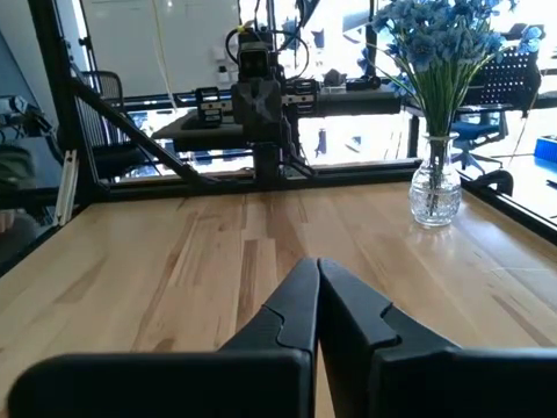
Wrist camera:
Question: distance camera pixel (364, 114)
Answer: 1124 millimetres.

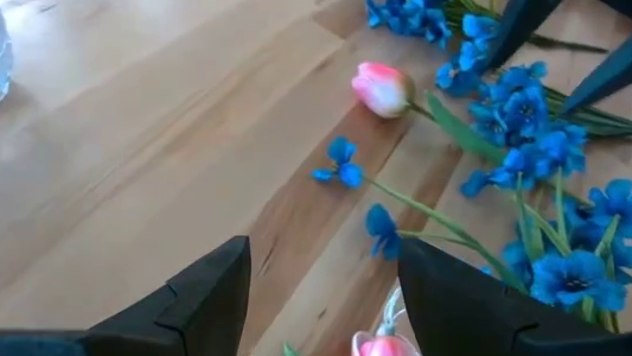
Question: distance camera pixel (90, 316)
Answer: 171 millimetres.

